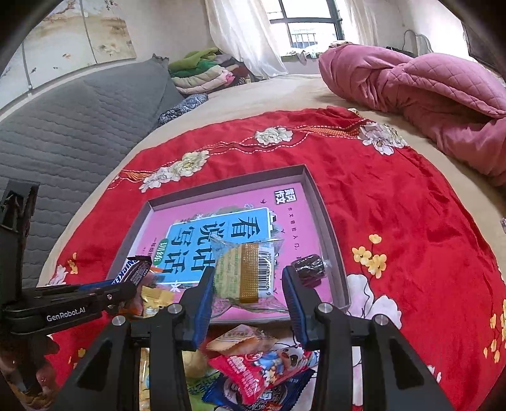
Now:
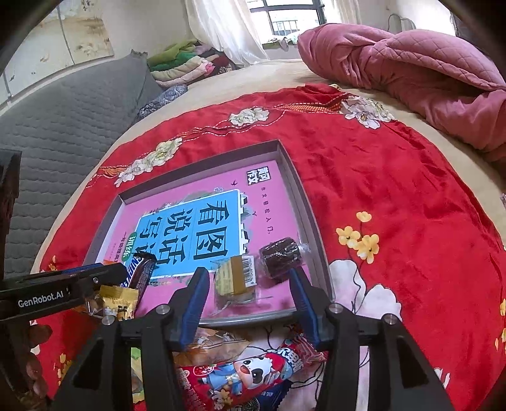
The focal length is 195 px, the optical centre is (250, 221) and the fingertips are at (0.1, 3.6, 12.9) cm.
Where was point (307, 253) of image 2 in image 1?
[328, 267]
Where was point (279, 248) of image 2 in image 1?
[307, 262]
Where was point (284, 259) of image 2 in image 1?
[311, 271]
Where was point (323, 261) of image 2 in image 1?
[342, 275]
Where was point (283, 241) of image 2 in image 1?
[311, 257]
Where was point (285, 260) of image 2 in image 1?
[312, 272]
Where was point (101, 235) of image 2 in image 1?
[131, 238]
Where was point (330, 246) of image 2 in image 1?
[346, 262]
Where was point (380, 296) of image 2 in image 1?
[385, 304]
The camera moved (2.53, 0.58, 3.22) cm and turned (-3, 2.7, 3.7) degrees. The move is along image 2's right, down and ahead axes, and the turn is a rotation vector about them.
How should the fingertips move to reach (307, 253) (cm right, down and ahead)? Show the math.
Match in image 1: (328, 267)
Lens distortion: too large to triangulate
Depth by eye ≈ 15.8 cm
Right of the camera ≈ 4.8 cm
Down from the camera ≈ 2.7 cm
Offset = (right, down, depth) − fingertips = (4.8, 2.7, 15.8) − (0.1, 3.6, 12.9) = (4.7, -0.9, 2.9) cm
Is that point where the fingertips would close? no
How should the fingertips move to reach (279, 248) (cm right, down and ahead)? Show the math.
Match in image 1: (307, 262)
Lens distortion: too large to triangulate
Depth by eye ≈ 14.7 cm
Right of the camera = (x − centre x) × depth ÷ focal length = (279 − 250) × 14.7 ÷ 195 = 2.2 cm
Down from the camera = (y − centre y) × depth ÷ focal length = (248 − 221) × 14.7 ÷ 195 = 2.0 cm
Offset = (right, down, depth) − fingertips = (2.2, 2.0, 14.7) − (0.1, 3.6, 12.9) = (2.1, -1.6, 1.8) cm
Is that point where the fingertips would close? no
